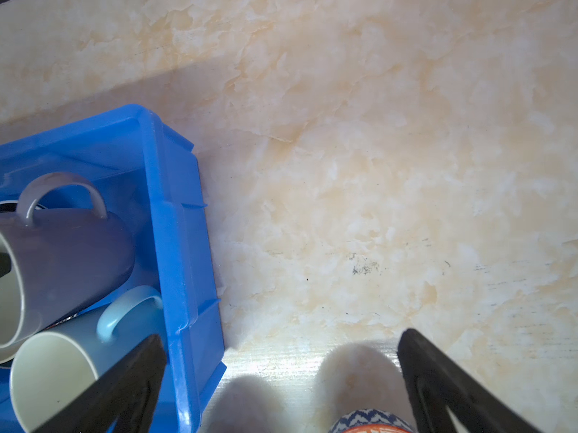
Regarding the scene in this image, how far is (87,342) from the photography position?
0.570 ft

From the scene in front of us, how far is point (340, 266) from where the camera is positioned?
25.7 centimetres

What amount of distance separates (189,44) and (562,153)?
0.403m

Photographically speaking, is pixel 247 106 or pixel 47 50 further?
pixel 47 50

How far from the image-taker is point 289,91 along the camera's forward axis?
26.6 centimetres

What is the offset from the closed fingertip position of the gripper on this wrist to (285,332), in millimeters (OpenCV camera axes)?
(-1, 69, 168)

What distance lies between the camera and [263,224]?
0.880 feet

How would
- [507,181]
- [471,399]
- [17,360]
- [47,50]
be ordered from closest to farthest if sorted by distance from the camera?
[471,399], [17,360], [507,181], [47,50]

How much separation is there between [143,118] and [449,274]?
0.993ft

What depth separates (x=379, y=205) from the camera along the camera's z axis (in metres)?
0.252

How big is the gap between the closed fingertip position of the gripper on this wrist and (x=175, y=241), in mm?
120

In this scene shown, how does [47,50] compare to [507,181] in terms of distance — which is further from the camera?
[47,50]

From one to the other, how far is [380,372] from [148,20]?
46.5 centimetres

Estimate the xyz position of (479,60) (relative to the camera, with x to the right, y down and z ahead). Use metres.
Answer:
(0.189, -0.145, 0.240)

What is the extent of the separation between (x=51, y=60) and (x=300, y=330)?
45.8cm

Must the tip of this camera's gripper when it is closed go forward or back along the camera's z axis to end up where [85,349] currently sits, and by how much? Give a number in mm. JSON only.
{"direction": "forward", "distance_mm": 74}

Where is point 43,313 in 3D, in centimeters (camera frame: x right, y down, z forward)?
(-17.3, 6.4, 16.9)

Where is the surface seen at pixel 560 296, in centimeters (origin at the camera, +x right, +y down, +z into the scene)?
(24.6, 6.7, 23.0)

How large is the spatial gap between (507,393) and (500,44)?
12.25 inches

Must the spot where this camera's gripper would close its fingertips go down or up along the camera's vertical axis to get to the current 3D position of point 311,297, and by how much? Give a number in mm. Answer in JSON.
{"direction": "down", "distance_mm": 33}

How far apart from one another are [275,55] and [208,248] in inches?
8.57

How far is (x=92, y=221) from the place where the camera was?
21.7 cm

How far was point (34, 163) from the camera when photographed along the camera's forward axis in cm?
22.3

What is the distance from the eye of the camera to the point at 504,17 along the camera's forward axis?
0.238 m

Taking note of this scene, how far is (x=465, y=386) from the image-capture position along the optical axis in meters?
0.068

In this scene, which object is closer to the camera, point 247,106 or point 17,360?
point 17,360

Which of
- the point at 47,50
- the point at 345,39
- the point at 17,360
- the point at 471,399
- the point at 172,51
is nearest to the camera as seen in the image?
the point at 471,399
